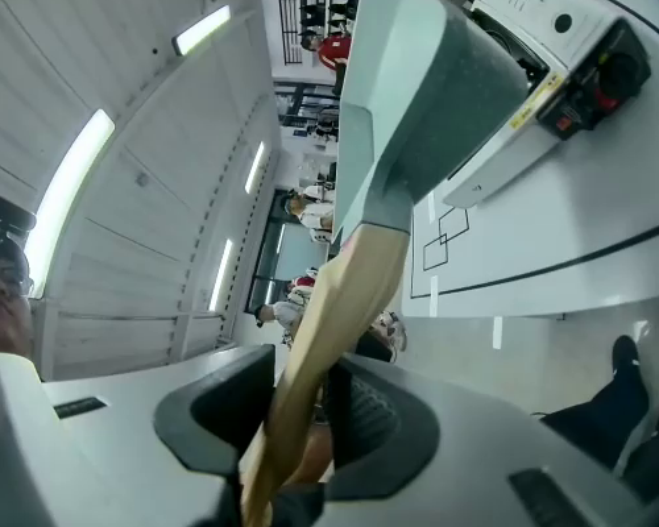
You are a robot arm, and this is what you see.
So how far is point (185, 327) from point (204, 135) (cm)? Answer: Around 275.2 centimeters, point to point.
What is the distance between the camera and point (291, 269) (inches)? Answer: I'd estimate 175.2 inches.
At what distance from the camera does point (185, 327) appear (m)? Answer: Roughly 2.320 meters from the viewpoint.
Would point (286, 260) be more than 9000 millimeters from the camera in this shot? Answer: Nope
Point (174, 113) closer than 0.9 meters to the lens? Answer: Nope
